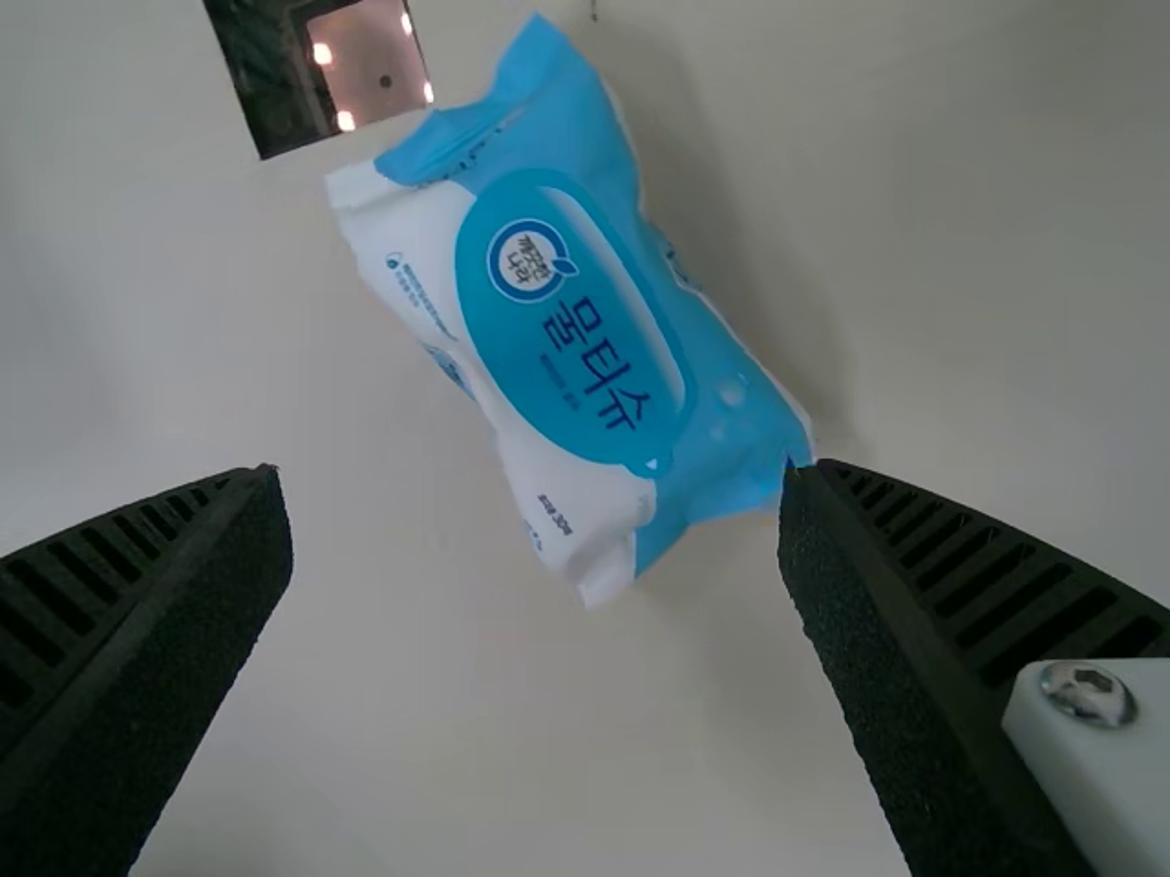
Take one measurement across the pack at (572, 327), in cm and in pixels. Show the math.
Physical span ≈ 13.6 cm
Edge pixels: (437, 108), (693, 523)
Apparent span = √((693 - 437)² + (523 - 108)²) = 488 px
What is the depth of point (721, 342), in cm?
18.9
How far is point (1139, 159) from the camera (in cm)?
21.9
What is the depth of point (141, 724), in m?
0.074
